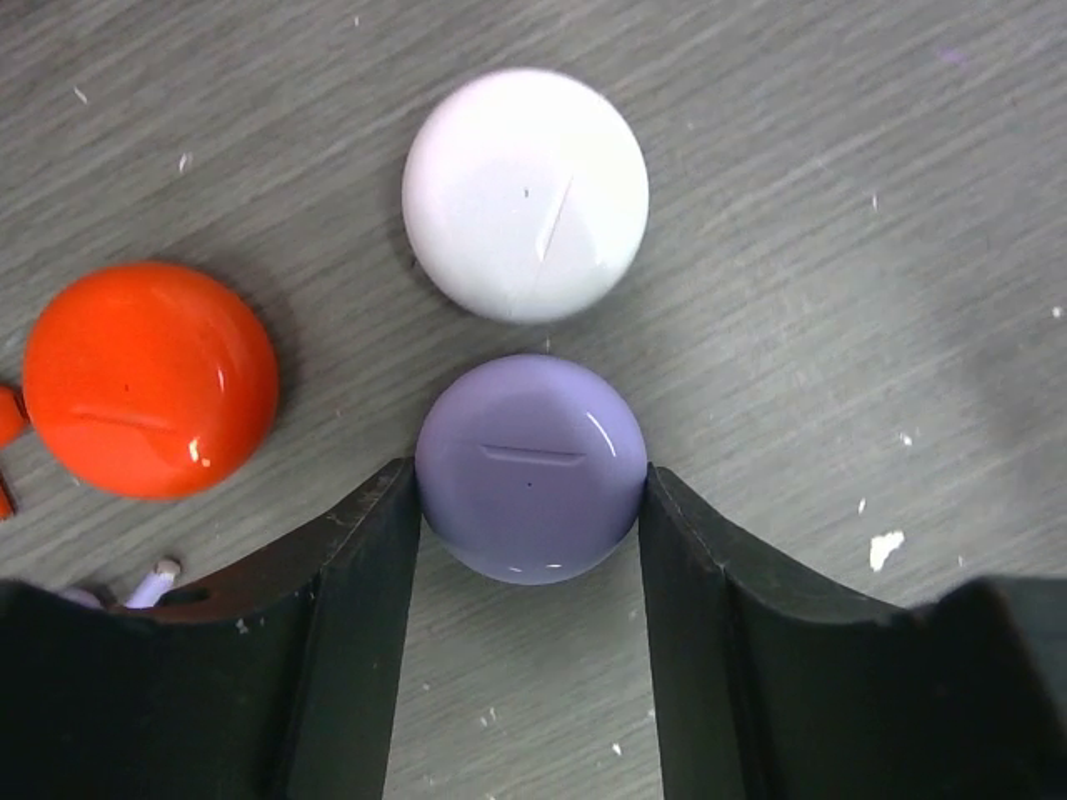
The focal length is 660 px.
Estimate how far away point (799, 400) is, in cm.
15.1
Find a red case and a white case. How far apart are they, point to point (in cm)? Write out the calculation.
Red case: pixel (152, 380), depth ≈ 12.7 cm
White case: pixel (524, 192), depth ≈ 12.5 cm
Offset in the image plane ≈ 8.1 cm
Depth offset = 12.7 - 12.5 = 0.2 cm
Total distance = √(offset in the image plane² + depth offset²) = √(8.1² + 0.2²) = 8.1 cm
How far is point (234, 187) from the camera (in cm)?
14.1
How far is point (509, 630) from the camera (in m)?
0.16
